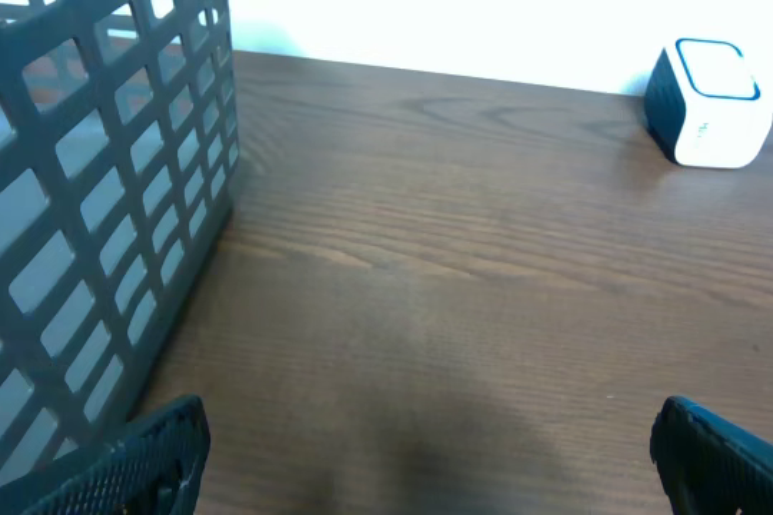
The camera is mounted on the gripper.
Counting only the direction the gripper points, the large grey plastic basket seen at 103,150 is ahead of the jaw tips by 9.8 cm.
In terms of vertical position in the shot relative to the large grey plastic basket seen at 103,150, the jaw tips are further down.
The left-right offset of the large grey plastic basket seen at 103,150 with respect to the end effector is 11.8 cm left.
